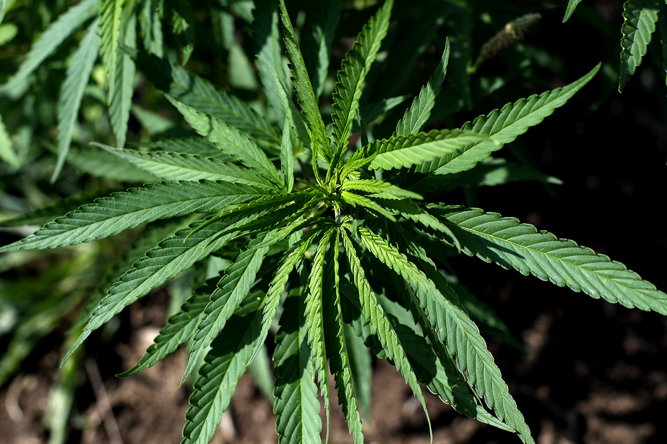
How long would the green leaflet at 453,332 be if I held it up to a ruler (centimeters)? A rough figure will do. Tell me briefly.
At full length, the green leaflet at 453,332 measures close to 10 cm.
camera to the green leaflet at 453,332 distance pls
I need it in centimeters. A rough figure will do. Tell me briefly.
The camera sees the green leaflet at 453,332 at a depth of 18 cm.
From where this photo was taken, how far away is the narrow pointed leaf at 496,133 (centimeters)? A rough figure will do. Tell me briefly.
The estimated depth of the narrow pointed leaf at 496,133 from the camera is 18 cm.
